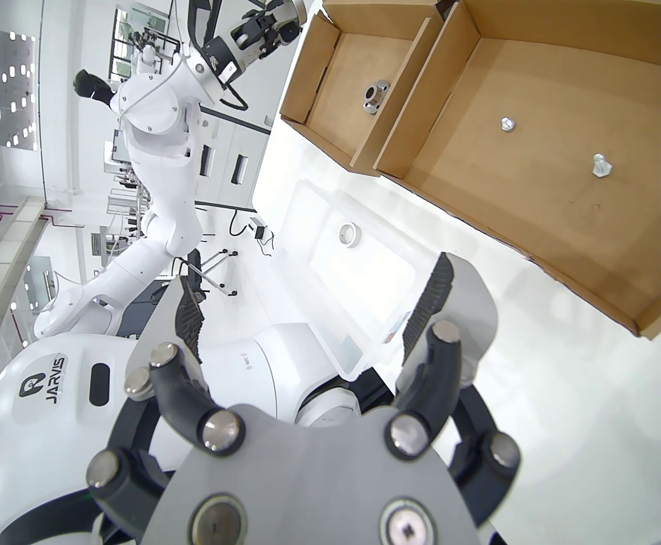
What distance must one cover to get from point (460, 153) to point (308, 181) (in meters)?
0.237

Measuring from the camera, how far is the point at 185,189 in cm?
42.2

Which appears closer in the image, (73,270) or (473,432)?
(473,432)

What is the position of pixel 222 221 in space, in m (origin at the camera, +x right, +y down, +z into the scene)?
(-1.308, -0.606, 3.459)

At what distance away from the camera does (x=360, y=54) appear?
1.510 ft

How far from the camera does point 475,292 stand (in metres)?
0.079

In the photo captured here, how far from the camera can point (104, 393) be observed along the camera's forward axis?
332 mm

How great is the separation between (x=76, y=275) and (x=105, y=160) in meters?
2.472

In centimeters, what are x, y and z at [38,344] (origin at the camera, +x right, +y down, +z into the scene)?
(-41.5, 11.8, 35.0)

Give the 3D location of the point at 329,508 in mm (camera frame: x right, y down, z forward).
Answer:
(3, 49, 47)

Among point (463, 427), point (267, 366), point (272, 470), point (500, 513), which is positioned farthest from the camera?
point (267, 366)

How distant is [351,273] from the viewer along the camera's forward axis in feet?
1.557

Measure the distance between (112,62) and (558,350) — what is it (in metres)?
6.401

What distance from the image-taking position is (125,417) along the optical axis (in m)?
0.069

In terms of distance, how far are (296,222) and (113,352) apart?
372 millimetres

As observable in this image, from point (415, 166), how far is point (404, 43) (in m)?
0.219

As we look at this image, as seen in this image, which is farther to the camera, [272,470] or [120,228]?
[120,228]

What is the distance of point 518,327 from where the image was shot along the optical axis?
26.5cm

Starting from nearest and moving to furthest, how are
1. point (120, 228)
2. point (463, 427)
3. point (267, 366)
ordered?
point (463, 427), point (267, 366), point (120, 228)

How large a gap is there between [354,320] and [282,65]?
930 millimetres

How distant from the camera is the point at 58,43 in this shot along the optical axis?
3543 millimetres

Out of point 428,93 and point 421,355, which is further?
point 428,93

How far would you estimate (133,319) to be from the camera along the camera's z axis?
264.9cm
